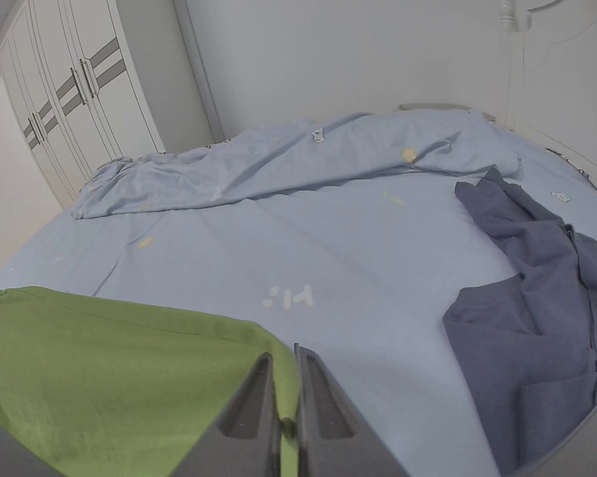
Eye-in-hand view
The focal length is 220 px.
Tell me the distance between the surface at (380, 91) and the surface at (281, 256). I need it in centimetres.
I get 130.1 centimetres.
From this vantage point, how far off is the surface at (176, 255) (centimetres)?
That's 30.9 centimetres.
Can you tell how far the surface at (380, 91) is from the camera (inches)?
The surface at (380, 91) sits about 43.6 inches away.
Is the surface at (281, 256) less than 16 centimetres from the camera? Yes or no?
no
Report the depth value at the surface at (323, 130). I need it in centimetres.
It's 46.4 centimetres away.
